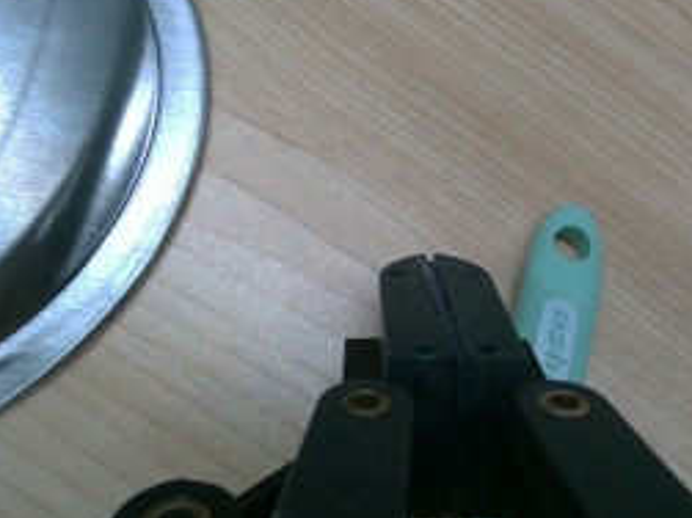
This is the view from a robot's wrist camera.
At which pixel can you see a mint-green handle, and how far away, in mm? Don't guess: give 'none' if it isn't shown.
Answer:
(561, 309), 111 mm
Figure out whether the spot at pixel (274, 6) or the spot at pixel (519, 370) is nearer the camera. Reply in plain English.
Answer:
The spot at pixel (519, 370).
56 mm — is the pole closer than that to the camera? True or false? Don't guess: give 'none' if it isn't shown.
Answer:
none
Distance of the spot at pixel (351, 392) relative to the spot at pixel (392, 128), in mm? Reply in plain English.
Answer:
Roughly 73 mm in a straight line.
